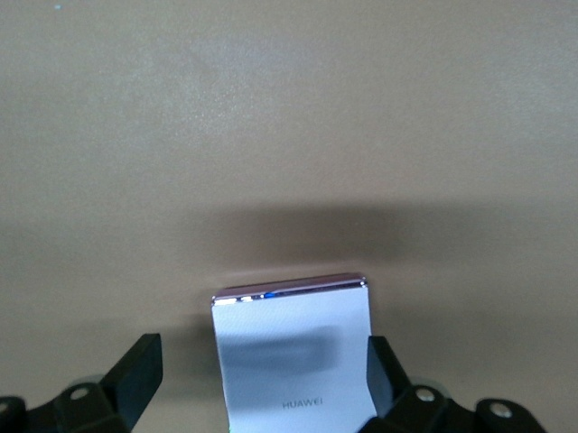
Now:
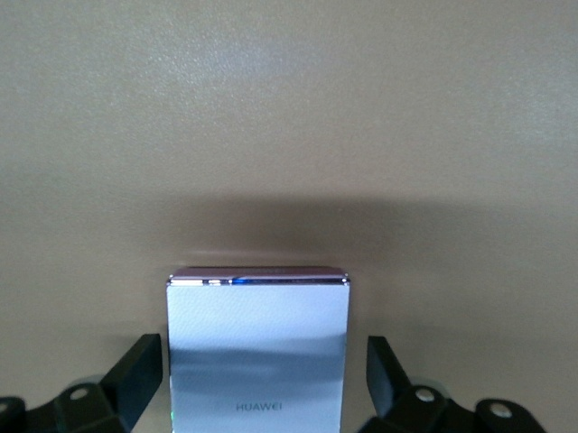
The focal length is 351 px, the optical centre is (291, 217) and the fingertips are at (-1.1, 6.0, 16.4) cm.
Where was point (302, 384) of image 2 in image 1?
[337, 380]
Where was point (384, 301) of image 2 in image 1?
[401, 298]
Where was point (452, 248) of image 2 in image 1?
[460, 244]
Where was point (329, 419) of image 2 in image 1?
[366, 409]
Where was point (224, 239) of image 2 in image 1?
[252, 254]
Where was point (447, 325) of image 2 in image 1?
[462, 314]
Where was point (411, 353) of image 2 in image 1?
[431, 343]
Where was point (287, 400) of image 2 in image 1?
[326, 395]
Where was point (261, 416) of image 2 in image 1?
[305, 411]
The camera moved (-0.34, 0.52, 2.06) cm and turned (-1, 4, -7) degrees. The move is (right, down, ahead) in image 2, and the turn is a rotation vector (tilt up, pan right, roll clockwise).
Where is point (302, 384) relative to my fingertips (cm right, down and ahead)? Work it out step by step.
Match in image 1: (337, 380)
Lens distortion: small
With the camera's turn undone = (337, 380) rotated by (1, -4, 7) degrees = (293, 375)
Parallax in x = 293 − 302 = -9 px, too small to triangulate
Depth ≈ 14.4 cm
Right of the camera = (x − centre x) × depth ÷ focal length = (302 − 291) × 14.4 ÷ 351 = 0.5 cm
Down from the camera = (y − centre y) × depth ÷ focal length = (384 − 217) × 14.4 ÷ 351 = 6.9 cm
Offset = (right, down, depth) − fingertips = (0.5, 6.9, 14.4) − (-1.1, 6.0, 16.4) = (1.6, 0.9, -2.0) cm
Would the fingertips close on that exact spot? yes
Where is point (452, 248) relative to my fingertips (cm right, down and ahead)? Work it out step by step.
Match in image 1: (460, 244)
Lens distortion: small
With the camera's turn undone = (460, 244) rotated by (1, -4, 7) degrees = (427, 255)
Parallax in x = 427 − 452 = -25 px
Pixels from centre = 427 − 291 = 136 px
Depth = (focal length × move right − pixels from centre × move ahead) ÷ parallax = (351 × (-0.34) − 136 × 2.06) ÷ (-25) = (-119.34 − 280.16) ÷ (-25) = -399.5 ÷ (-25) = 16.0 cm
Right of the camera = (x − centre x) × depth ÷ focal length = (452 − 291) × 16.0 ÷ 351 = 7.3 cm
Down from the camera = (y − centre y) × depth ÷ focal length = (248 − 217) × 16.0 ÷ 351 = 1.4 cm
Offset = (right, down, depth) − fingertips = (7.3, 1.4, 16.0) − (-1.1, 6.0, 16.4) = (8.4, -4.6, -0.4) cm
Would the fingertips close on that exact spot? no
